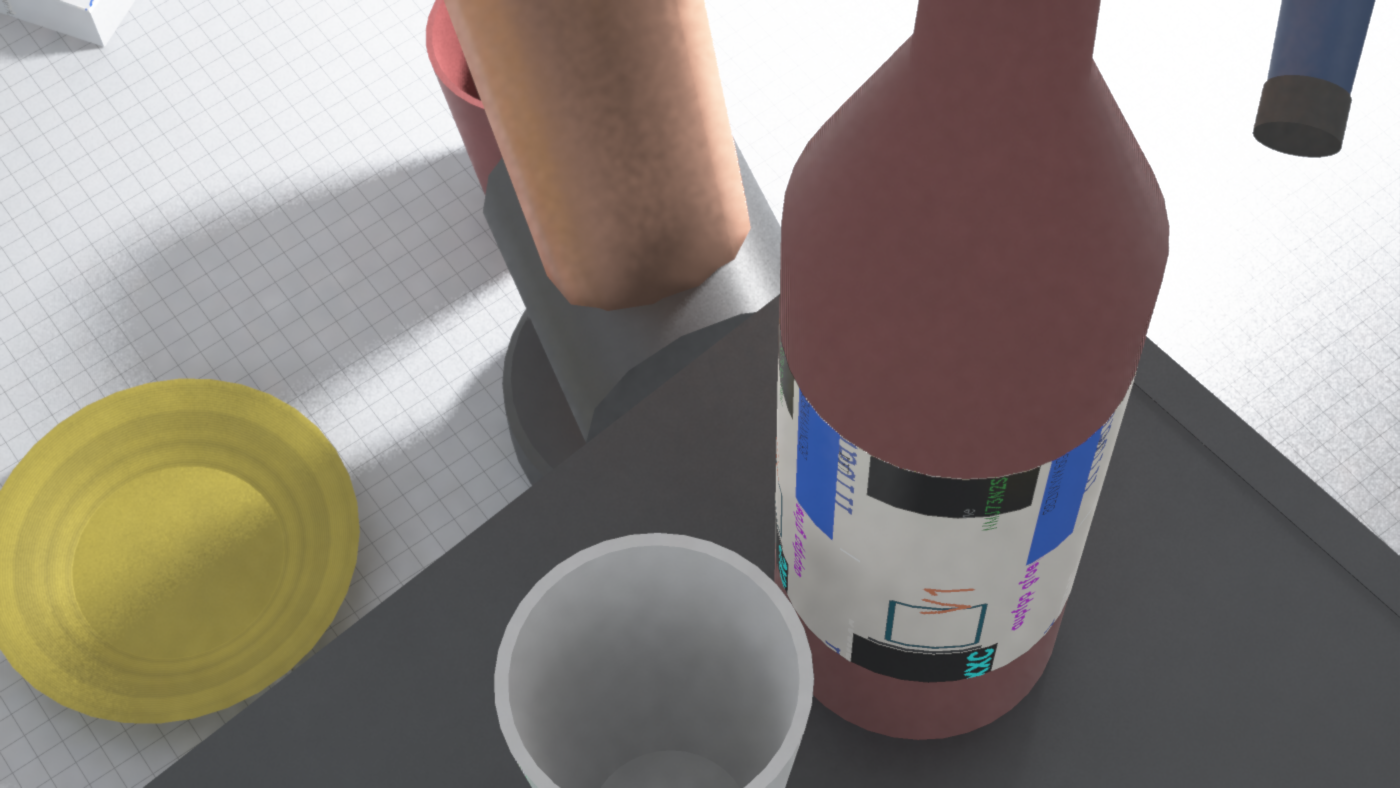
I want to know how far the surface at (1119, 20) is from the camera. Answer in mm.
1086 millimetres.
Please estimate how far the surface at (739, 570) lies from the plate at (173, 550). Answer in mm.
516 millimetres.
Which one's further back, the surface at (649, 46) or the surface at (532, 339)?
The surface at (532, 339).
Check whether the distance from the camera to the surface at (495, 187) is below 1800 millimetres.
Yes.
